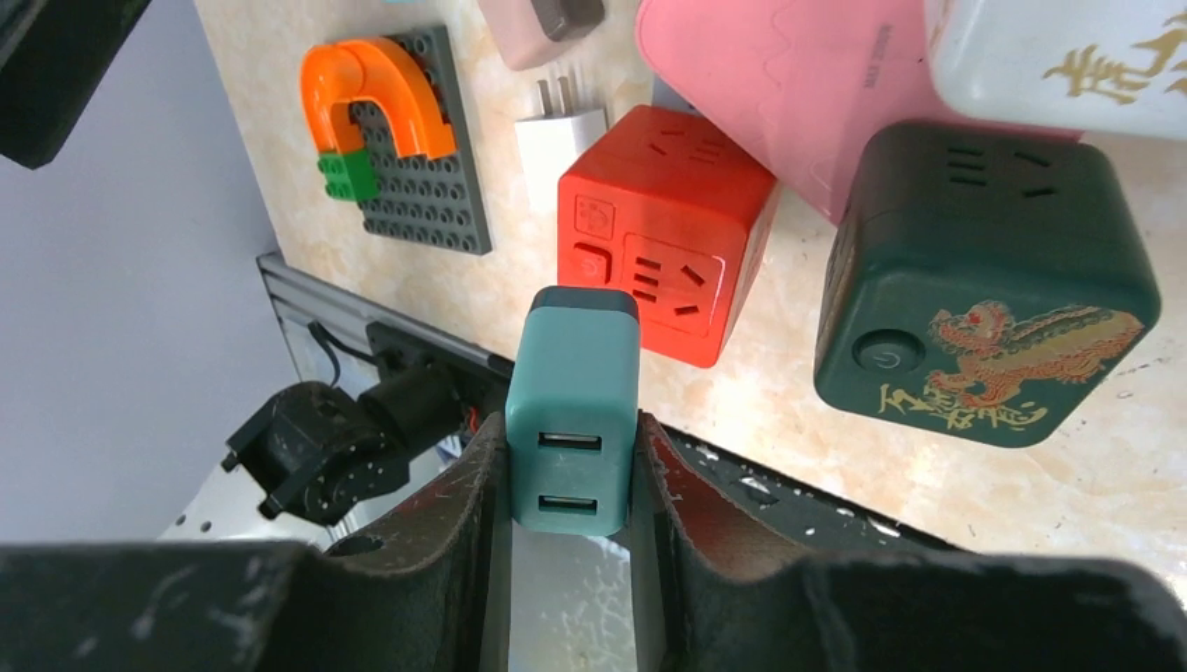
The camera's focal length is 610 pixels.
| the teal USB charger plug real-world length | 2.1 inches. |
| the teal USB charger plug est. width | 1.0 inches. |
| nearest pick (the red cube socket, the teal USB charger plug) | The teal USB charger plug. |
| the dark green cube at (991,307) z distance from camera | 4.8 inches. |
